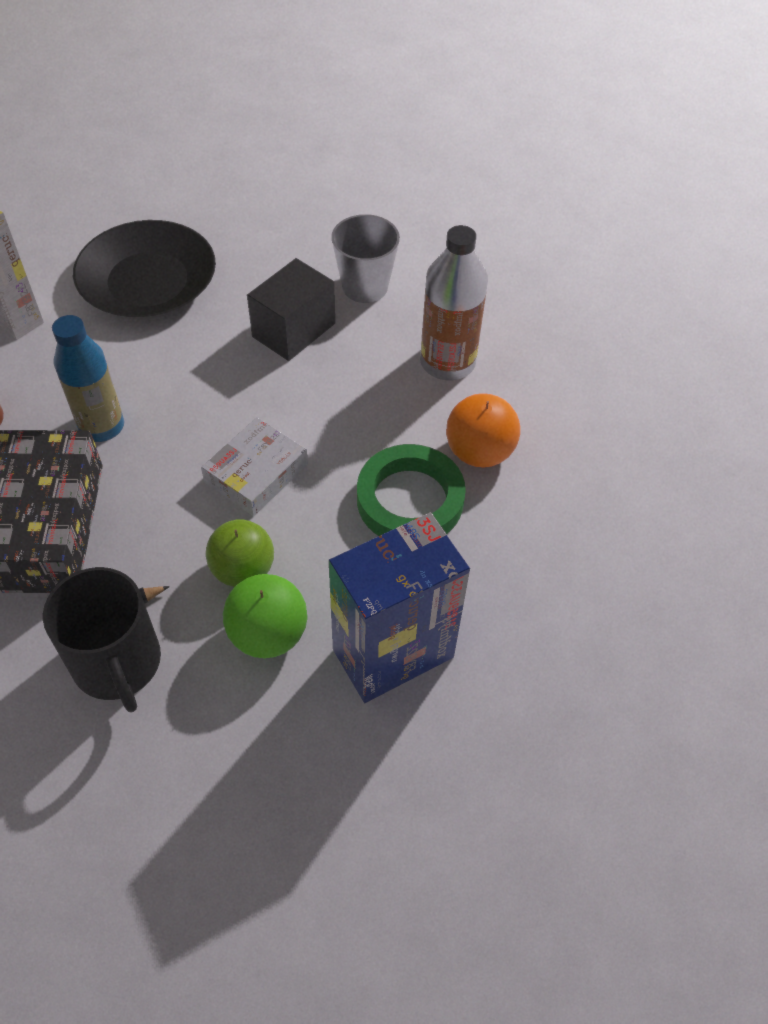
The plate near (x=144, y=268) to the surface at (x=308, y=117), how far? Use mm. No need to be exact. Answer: Approximately 368 millimetres
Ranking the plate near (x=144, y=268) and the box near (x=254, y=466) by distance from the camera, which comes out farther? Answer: The plate
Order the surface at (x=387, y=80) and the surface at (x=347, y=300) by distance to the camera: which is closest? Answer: The surface at (x=347, y=300)
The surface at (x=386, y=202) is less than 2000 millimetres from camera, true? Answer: Yes
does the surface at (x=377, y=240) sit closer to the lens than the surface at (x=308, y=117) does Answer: Yes
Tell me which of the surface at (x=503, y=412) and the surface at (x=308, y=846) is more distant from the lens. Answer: The surface at (x=503, y=412)
